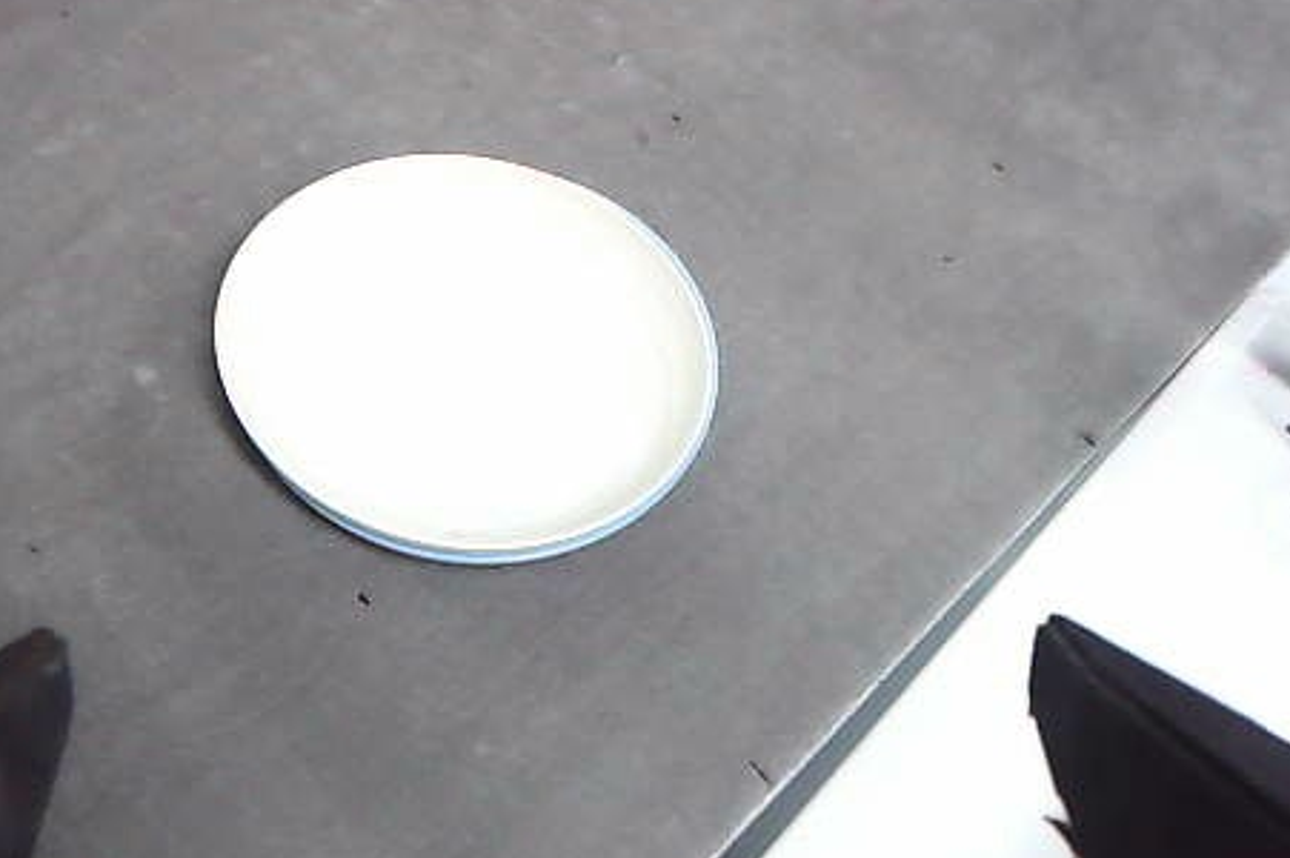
Q: Compared to 0.1 meters, is the white plate wider? Reply YES or NO.
A: YES.
Q: How far away from the viewer does the white plate sit? Reply in plain English.
A: Somewhere near 0.558 meters.
